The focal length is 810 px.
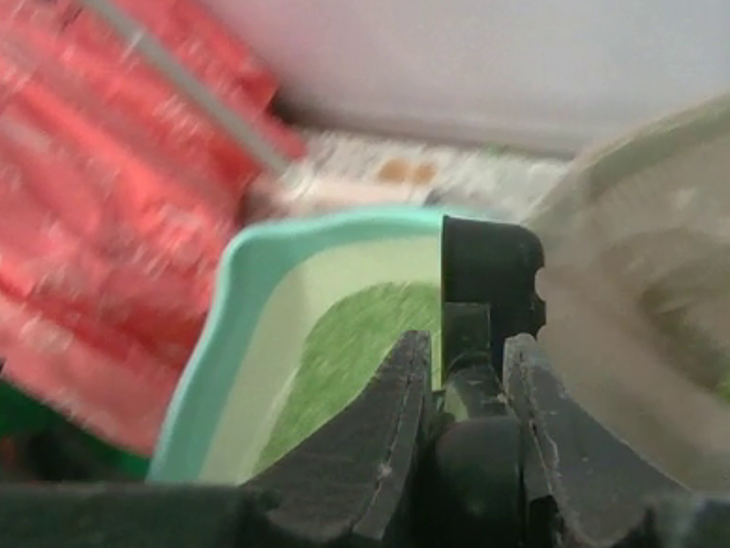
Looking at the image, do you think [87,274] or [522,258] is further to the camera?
[87,274]

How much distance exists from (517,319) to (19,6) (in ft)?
2.045

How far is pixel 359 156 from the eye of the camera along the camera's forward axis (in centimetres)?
90.2

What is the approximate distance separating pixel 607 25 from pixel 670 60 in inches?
2.23

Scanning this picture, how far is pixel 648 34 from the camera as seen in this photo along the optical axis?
575mm

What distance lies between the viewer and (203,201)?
0.809 m

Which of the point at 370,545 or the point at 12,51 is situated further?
the point at 12,51

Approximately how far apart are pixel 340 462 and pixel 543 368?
0.154 feet

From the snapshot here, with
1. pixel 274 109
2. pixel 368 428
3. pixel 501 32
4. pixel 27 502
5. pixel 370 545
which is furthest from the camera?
pixel 274 109

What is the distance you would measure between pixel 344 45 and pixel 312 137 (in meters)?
0.171

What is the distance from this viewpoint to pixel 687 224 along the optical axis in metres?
0.346

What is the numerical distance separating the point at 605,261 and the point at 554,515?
291 mm

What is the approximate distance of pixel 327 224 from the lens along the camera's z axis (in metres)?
0.638

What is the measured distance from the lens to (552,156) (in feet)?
2.497

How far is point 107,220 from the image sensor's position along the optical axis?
726mm

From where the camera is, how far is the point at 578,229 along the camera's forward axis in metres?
0.346

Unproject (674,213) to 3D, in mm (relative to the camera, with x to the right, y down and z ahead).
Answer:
(136, -27, 341)

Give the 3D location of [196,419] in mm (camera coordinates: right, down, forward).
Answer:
(-130, 114, 669)

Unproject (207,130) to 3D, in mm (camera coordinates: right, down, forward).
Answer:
(-154, -144, 835)

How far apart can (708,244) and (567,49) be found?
33.2cm

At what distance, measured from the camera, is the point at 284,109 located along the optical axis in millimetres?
1033

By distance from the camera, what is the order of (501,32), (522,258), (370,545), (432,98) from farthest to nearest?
(432,98)
(501,32)
(522,258)
(370,545)

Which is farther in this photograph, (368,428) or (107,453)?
(107,453)
